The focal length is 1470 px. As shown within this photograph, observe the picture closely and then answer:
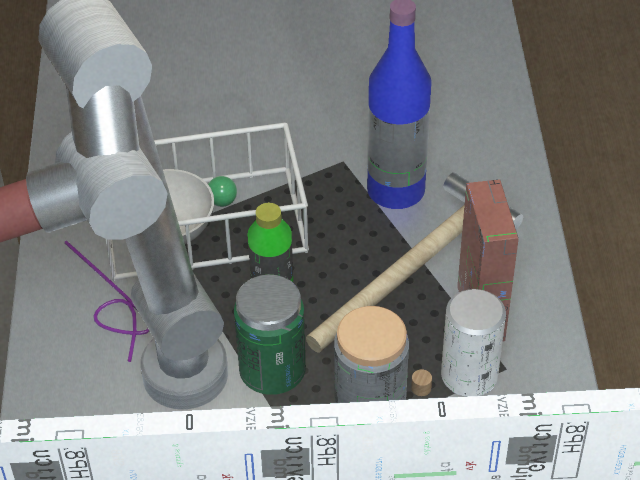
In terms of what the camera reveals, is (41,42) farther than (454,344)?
No

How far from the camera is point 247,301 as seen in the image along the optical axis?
1.621 metres

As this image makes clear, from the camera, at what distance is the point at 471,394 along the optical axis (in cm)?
168.6

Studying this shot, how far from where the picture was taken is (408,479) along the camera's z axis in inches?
45.67

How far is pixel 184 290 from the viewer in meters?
1.567

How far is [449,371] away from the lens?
5.495ft

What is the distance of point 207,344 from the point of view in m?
1.628

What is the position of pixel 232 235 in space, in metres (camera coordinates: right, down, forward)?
(-0.111, -0.006, 1.868)

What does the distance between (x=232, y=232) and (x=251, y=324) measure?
283mm

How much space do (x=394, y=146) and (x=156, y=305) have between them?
1.315 feet

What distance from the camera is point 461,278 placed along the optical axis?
1.770 meters

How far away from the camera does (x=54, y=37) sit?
1306mm

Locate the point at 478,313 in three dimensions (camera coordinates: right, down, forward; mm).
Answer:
(175, 81, 1620)

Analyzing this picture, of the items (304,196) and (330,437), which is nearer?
(330,437)

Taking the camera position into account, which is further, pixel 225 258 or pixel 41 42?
pixel 225 258

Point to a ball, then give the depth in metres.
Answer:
(223,190), 1.873 metres

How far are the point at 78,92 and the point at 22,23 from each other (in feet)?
7.720

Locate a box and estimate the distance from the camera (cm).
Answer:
[488, 242], 161.0 cm

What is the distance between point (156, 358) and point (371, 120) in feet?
1.300
